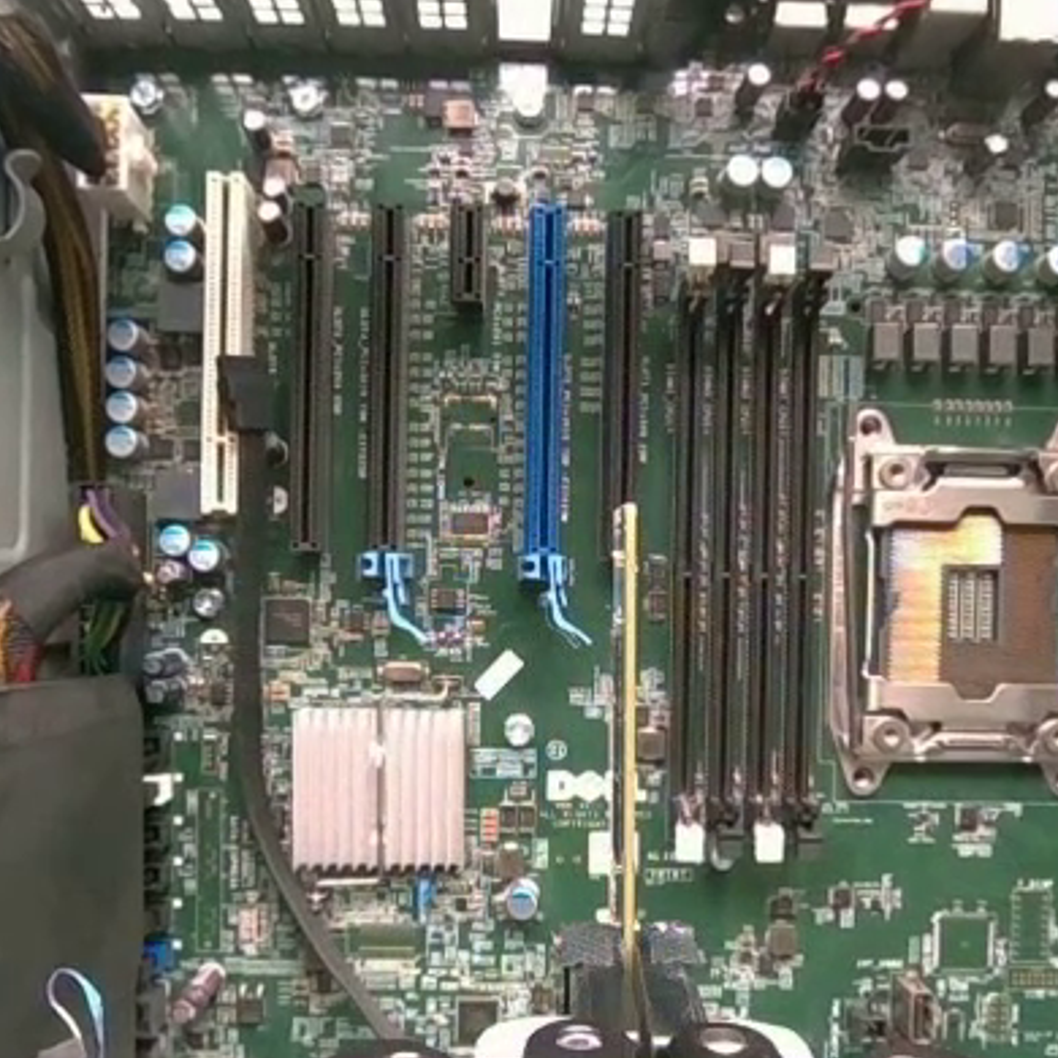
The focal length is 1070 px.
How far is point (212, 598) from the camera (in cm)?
28.0
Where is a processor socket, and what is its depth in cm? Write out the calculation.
Position in the image: (969, 614)
Edge pixels: (969, 448), (969, 760)
Apparent size = 760 - 448 = 312 px
True size: about 8.4 cm
Distance from the camera = focal length * true size / apparent size = 1070 * 8.4 / 312 = 28.8 cm
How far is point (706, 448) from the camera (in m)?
0.284
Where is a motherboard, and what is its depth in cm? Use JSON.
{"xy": [703, 392], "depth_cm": 28.3}
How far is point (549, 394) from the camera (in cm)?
27.9
